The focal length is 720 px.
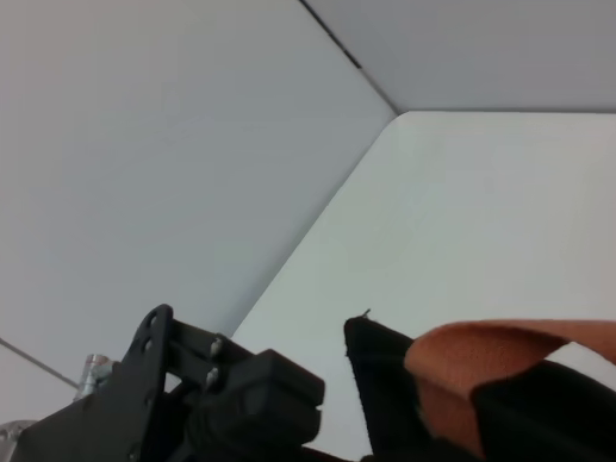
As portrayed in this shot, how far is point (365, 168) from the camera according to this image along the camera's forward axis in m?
0.690

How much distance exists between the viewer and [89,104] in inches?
23.20

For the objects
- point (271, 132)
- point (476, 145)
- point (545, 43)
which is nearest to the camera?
point (545, 43)

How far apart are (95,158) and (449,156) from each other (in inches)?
11.53

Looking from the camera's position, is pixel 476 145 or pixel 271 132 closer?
pixel 476 145

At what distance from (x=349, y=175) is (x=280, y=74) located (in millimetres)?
122

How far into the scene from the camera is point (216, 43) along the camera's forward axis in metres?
0.635

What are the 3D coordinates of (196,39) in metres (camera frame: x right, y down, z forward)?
(-0.096, -0.165, 0.626)

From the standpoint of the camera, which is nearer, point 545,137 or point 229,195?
point 545,137

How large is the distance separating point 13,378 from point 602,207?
1.513ft

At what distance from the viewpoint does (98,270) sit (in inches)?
24.10

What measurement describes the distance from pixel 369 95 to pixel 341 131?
4.7cm

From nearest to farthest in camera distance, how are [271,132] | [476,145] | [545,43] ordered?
[545,43] → [476,145] → [271,132]

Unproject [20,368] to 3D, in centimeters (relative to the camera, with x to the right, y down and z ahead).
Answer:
(-23.4, 11.2, 58.8)

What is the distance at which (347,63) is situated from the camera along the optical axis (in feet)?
2.343

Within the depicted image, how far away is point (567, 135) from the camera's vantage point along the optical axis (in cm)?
51.5

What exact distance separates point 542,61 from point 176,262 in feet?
1.139

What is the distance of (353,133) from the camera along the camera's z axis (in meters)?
0.725

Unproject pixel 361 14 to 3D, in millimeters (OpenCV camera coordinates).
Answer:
(45, -181, 611)

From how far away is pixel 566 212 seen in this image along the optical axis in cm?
46.6

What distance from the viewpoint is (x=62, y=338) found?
604mm

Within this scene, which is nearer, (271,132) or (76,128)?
(76,128)

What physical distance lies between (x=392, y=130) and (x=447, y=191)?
14.7cm
